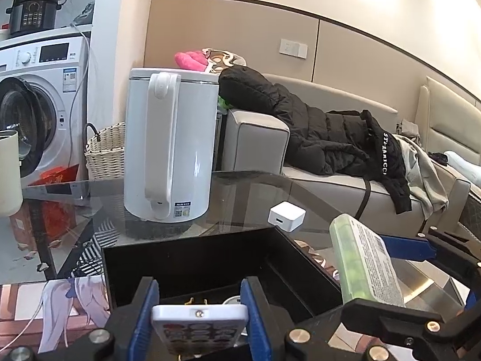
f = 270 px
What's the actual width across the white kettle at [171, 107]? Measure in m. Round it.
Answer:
0.13 m
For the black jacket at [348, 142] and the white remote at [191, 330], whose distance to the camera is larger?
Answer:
the black jacket
